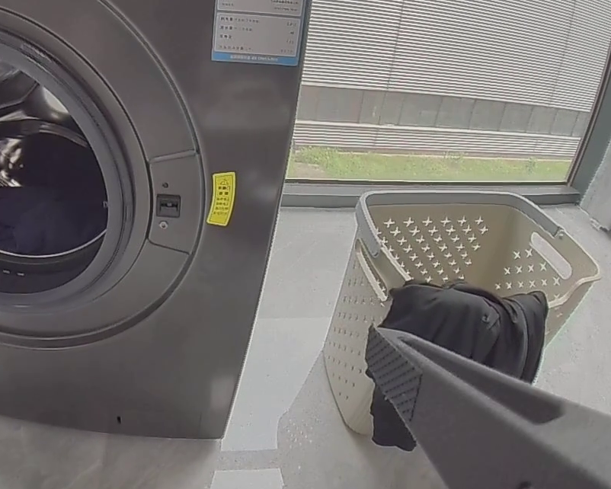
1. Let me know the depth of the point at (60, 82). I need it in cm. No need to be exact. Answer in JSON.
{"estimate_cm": 24}
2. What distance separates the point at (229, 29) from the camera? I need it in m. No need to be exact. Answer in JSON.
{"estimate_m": 0.25}
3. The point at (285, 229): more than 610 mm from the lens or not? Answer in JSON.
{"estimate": true}
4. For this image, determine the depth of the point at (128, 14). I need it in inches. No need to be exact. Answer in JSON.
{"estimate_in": 9}
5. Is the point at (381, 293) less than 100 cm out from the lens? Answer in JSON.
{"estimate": true}
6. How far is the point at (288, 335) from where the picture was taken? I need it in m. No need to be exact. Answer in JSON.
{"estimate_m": 0.87}
